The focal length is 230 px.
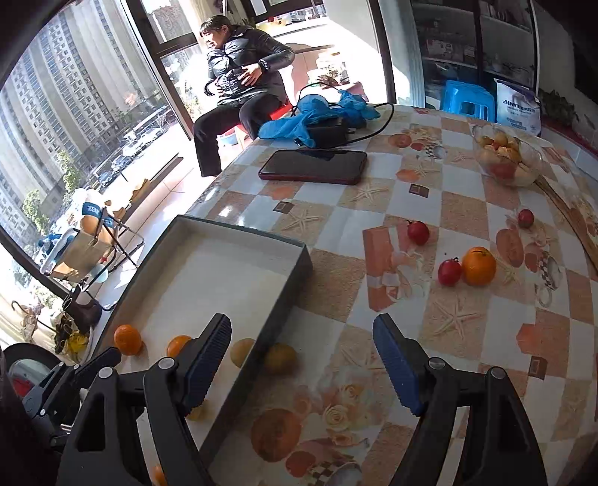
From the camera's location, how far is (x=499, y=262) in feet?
0.563

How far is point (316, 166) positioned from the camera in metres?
0.317

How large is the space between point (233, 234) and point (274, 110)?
115.8 cm

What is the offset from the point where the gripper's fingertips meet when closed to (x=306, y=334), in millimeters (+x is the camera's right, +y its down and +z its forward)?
(3, 31, 63)

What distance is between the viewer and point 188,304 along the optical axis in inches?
9.33

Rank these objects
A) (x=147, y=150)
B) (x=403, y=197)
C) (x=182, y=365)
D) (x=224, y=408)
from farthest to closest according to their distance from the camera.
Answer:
(x=147, y=150), (x=403, y=197), (x=224, y=408), (x=182, y=365)

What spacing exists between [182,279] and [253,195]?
0.517 ft

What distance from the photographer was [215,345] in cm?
9.2

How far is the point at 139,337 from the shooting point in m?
0.212

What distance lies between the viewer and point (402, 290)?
19.1 centimetres

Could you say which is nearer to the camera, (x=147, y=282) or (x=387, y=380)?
(x=387, y=380)

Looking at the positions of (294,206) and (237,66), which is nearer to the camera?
(294,206)

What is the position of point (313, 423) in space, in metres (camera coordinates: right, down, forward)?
(0.010, 0.131, 0.146)

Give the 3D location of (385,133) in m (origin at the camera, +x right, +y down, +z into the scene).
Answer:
(0.147, -0.215, 0.346)

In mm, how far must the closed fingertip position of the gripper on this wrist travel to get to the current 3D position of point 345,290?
86

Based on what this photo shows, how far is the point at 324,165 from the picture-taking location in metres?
0.314

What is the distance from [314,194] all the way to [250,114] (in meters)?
0.948

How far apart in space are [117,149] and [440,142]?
7.982 ft

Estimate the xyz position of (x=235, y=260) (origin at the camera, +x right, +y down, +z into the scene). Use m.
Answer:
(-0.076, 0.005, 0.258)

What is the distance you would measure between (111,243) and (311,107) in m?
1.232

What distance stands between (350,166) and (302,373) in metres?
0.261

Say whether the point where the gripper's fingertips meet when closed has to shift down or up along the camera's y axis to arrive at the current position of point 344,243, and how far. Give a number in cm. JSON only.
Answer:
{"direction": "up", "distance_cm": 4.9}

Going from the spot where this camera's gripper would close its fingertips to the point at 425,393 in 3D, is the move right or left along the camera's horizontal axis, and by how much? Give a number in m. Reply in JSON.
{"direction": "right", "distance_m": 0.041}

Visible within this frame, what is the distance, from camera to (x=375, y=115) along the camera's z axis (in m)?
0.346

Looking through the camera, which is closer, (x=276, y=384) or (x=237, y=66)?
(x=276, y=384)

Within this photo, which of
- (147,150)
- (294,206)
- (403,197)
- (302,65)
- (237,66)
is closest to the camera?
(403,197)

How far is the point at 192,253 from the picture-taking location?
28.3cm
